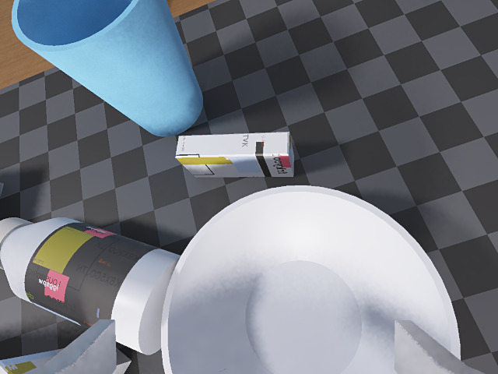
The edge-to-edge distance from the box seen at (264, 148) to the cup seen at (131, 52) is 0.8 inches.
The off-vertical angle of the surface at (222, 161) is 0 deg.
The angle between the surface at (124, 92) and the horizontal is 84 deg.
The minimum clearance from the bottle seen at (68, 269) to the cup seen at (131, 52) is 2.7 inches.
